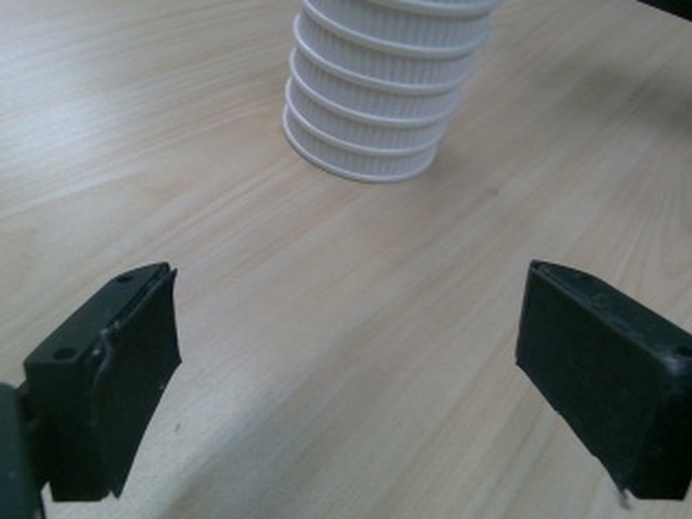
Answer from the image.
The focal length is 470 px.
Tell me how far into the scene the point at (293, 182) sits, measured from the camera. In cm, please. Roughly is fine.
about 21 centimetres
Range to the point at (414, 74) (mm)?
about 178 millimetres
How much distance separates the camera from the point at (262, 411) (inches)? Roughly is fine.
about 5 inches
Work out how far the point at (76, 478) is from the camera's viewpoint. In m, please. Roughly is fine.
about 0.06 metres
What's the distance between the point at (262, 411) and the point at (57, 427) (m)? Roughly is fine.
about 0.08 metres
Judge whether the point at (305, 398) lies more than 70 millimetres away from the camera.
yes
